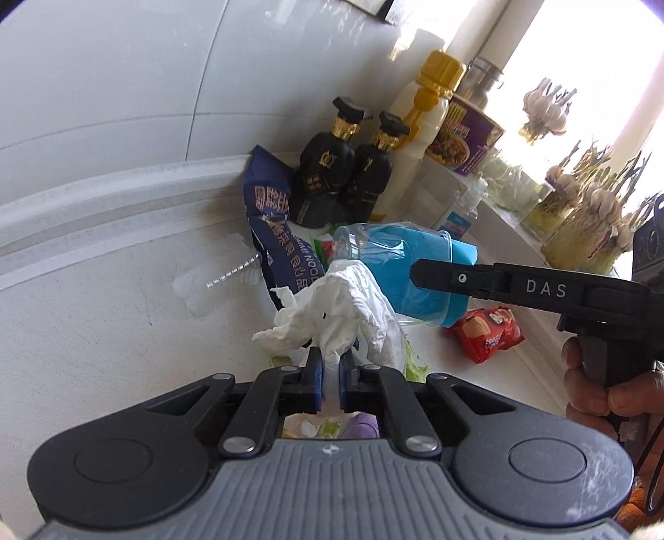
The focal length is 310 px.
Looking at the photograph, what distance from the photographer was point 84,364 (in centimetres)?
16.2

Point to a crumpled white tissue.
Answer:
(332, 316)

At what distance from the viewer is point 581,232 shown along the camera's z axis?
0.309m

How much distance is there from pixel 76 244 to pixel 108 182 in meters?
0.064

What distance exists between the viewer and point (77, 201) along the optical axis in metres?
0.185

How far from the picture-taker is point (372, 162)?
1.098 feet

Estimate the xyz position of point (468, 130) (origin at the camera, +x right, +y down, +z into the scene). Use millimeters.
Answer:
(198, -218, 368)

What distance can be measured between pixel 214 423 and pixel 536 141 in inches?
19.39

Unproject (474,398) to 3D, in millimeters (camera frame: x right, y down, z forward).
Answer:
(42, 34, 77)

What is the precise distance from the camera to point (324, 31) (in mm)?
228

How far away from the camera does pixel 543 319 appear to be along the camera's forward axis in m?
0.359

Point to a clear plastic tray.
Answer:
[216,278]

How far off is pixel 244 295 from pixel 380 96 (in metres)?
0.313

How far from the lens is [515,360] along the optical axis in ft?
1.174

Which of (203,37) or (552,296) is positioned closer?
(552,296)

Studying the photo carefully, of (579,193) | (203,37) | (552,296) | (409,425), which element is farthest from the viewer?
(579,193)

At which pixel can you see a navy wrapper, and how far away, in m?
[274, 233], 0.277 m

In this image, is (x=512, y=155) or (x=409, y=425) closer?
(x=409, y=425)

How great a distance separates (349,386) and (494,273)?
0.346 ft

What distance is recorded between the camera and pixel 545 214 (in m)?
0.368
